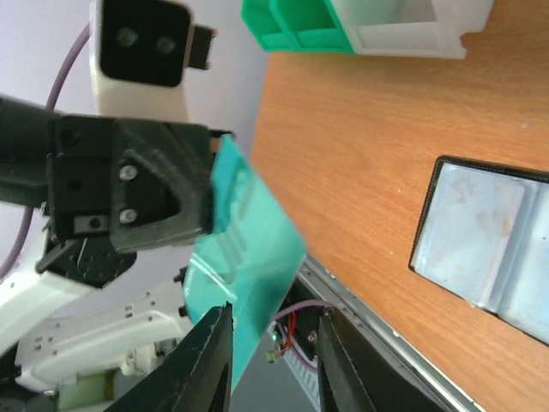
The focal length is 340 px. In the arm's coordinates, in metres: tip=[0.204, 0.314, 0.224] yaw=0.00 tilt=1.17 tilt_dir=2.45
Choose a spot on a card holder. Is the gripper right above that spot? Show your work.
Card holder: pixel (481, 242)
Spot straight below the gripper: (274, 323)
Gap right in the image: about -0.056 m, after correcting for the viewing angle (in raw pixels, the point is right of the landing spot)
Gap up in the image: about 0.031 m
Image right, in the arm's axes = (cos(yaw), sin(yaw)) = (cos(0.00), sin(0.00)) = (1.000, 0.000)
Image up, in the arm's axes = (-sin(yaw), cos(yaw)) = (0.000, 1.000)
Move = gap right * image right + gap up * image up = -0.056 * (1.000, 0.000) + 0.031 * (0.000, 1.000) = (-0.056, 0.031) m
Goal = tip + move = (0.204, 0.314) + (-0.056, 0.031) = (0.148, 0.345) m
Distance to move = sqrt((-0.056)^2 + 0.031^2) = 0.064 m
Lined up (within 0.02 m)? 0.064 >= 0.02, so no
